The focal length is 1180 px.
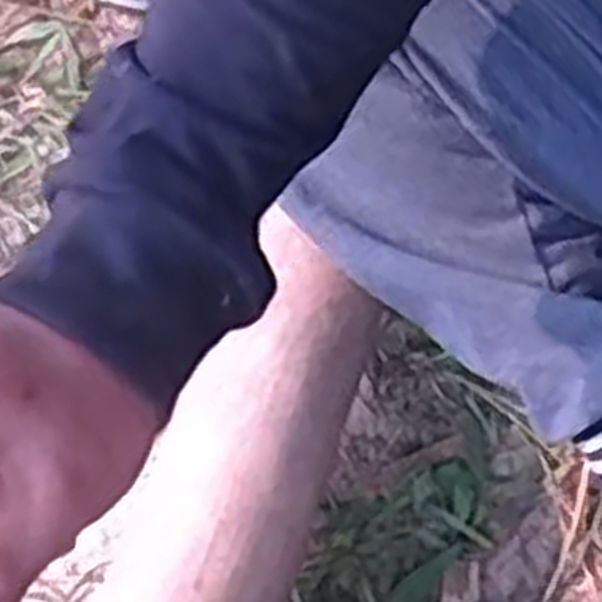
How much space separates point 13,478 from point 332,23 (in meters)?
0.17

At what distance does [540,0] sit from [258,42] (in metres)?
0.20

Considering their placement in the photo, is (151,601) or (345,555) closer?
(151,601)

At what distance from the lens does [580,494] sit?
64.6 cm

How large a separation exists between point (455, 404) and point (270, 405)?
15.6 centimetres

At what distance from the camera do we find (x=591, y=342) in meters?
0.56

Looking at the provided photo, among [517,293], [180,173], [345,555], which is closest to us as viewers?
[180,173]

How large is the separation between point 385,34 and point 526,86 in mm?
148

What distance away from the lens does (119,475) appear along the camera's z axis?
341 millimetres

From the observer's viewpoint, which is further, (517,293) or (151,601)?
(517,293)

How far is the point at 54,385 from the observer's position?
325mm

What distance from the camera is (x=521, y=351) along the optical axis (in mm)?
580

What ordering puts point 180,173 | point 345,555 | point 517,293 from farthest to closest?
point 345,555, point 517,293, point 180,173

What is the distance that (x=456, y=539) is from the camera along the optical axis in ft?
2.04

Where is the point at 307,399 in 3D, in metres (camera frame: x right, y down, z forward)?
(0.003, 0.045, 0.563)

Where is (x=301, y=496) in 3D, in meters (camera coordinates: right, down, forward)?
(0.000, 0.087, 0.548)

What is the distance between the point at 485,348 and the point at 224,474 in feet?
0.48

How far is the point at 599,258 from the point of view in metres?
0.57

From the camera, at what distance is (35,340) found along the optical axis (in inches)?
12.95

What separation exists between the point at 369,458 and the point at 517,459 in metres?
0.08

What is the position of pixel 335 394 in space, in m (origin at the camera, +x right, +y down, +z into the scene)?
(0.017, 0.044, 0.577)

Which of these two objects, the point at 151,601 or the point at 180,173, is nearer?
the point at 180,173

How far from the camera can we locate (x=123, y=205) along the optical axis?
0.35 m
